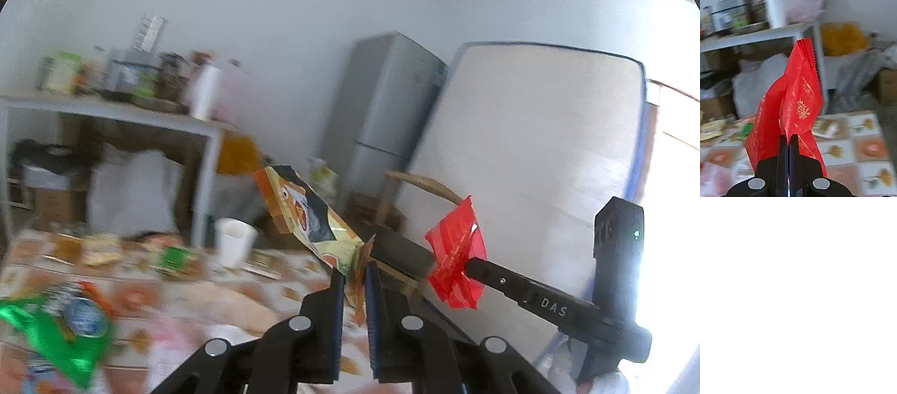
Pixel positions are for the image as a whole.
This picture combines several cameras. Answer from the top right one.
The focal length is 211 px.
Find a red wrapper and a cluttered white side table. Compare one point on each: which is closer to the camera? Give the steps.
Red wrapper: pixel (796, 105), depth ~ 11.9 cm
Cluttered white side table: pixel (731, 41), depth ~ 102.9 cm
Compare the depths: 11.9 < 102.9
Closer to the camera: red wrapper
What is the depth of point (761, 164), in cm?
9.1
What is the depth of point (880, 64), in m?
1.38
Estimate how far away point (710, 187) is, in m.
0.37
